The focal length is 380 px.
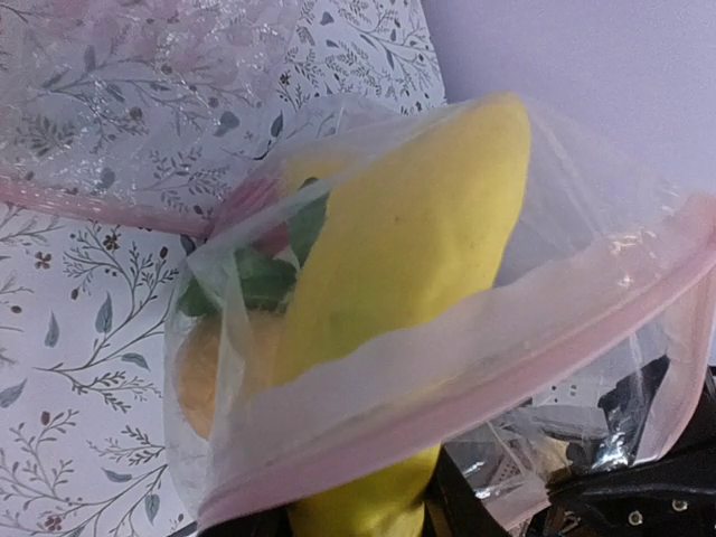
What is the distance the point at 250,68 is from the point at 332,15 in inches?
6.93

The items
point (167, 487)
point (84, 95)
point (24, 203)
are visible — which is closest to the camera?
point (24, 203)

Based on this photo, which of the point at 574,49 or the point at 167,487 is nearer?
the point at 167,487

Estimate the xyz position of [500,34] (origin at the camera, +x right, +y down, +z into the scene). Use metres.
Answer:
(0.270, -0.423, 0.583)

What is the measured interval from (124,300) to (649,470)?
33.2 centimetres

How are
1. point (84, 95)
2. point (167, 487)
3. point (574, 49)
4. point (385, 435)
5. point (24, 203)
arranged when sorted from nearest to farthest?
point (385, 435), point (24, 203), point (84, 95), point (167, 487), point (574, 49)

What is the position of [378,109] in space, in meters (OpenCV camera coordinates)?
(0.033, -0.211, 0.493)

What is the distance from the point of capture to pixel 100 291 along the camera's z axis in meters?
0.25

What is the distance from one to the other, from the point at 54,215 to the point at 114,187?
0.06 metres

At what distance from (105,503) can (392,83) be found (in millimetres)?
613

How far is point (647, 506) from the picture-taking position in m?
0.10

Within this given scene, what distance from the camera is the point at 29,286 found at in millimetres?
208

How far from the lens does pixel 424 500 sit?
0.239ft

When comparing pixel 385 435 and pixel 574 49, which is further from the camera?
pixel 574 49

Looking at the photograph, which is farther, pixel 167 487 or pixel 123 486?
pixel 167 487

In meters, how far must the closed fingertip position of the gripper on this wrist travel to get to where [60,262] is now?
0.26

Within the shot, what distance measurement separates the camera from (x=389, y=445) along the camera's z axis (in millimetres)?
63

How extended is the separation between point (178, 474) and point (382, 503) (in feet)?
1.01

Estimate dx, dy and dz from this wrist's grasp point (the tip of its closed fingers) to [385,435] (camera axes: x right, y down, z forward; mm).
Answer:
(5, -21, -31)

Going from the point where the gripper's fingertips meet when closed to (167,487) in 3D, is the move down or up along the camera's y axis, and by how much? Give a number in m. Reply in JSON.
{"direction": "down", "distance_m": 0.148}

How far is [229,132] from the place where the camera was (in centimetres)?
33.6

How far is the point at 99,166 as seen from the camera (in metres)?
0.25

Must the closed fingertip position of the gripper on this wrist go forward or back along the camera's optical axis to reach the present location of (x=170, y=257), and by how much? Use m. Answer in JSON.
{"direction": "forward", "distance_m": 0.201}

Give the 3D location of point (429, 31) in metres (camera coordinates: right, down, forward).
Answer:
(0.140, -0.434, 0.617)

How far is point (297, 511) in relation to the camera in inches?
2.66

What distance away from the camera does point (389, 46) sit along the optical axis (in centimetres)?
52.2

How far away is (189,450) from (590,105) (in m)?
0.73
